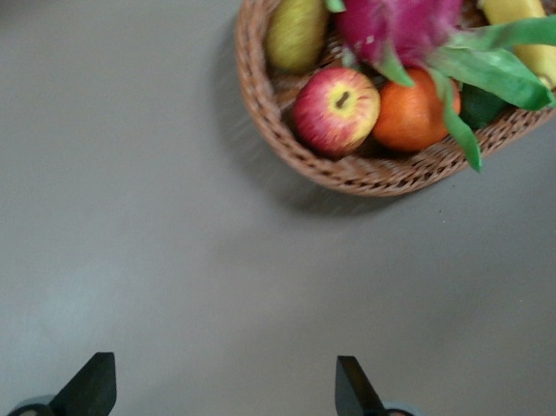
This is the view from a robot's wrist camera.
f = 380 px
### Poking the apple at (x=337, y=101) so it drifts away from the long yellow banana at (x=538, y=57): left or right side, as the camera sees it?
right

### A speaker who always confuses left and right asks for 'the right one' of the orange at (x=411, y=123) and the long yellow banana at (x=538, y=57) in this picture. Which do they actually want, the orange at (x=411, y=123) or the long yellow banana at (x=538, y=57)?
the orange

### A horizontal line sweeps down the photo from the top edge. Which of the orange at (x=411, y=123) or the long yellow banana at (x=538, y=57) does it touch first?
the long yellow banana

